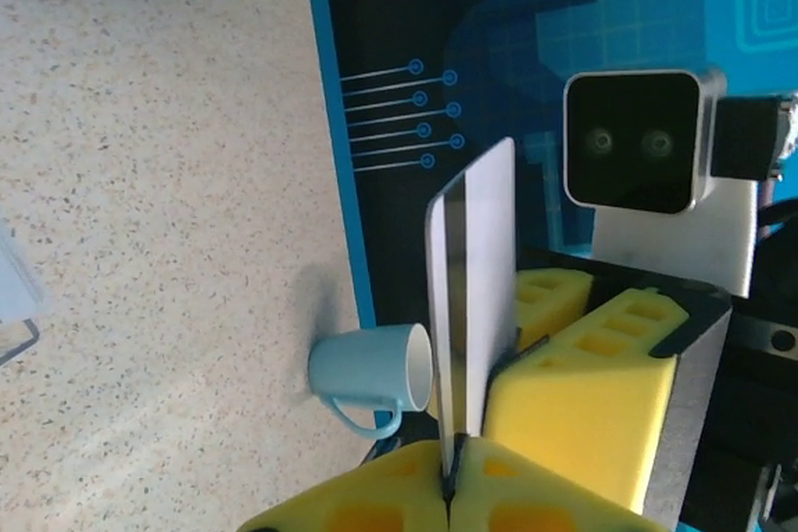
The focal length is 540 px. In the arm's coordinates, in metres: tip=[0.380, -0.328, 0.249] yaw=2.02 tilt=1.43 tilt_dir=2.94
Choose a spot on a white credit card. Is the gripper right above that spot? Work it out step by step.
White credit card: pixel (471, 286)
Where the gripper would land: left of the picture
Gap right in the picture ≈ -0.020 m, after correcting for the viewing angle (in raw pixels, the point is right of the landing spot)
Gap up in the picture ≈ 0.026 m
Picture right, in the arm's axes = (cos(yaw), sin(yaw)) = (cos(2.02), sin(2.02)) = (-0.434, 0.901)
Picture up, in the arm's axes = (-sin(yaw), cos(yaw)) = (-0.901, -0.434)
Move = gap right * picture right + gap up * picture up = -0.020 * (-0.434, 0.901) + 0.026 * (-0.901, -0.434) = (-0.015, -0.029) m
Target = tip + move = (0.380, -0.328) + (-0.015, -0.029) = (0.365, -0.357) m
Length of the move = sqrt((-0.015)^2 + (-0.029)^2) = 0.033 m
Lined up (within 0.02 m)? 0.033 >= 0.02, so no
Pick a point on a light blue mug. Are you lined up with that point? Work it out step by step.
Light blue mug: pixel (371, 372)
Where the gripper would land: left of the picture
Gap right in the picture ≈ 0.357 m
Gap up in the picture ≈ 0.117 m
Picture right, in the arm's axes = (cos(yaw), sin(yaw)) = (cos(2.02), sin(2.02)) = (-0.434, 0.901)
Picture up, in the arm's axes = (-sin(yaw), cos(yaw)) = (-0.901, -0.434)
Move = gap right * picture right + gap up * picture up = 0.357 * (-0.434, 0.901) + 0.117 * (-0.901, -0.434) = (-0.260, 0.271) m
Target = tip + move = (0.380, -0.328) + (-0.260, 0.271) = (0.120, -0.057) m
Length of the move = sqrt((-0.260)^2 + 0.271^2) = 0.376 m
Lined up (within 0.02 m)? 0.376 >= 0.02, so no
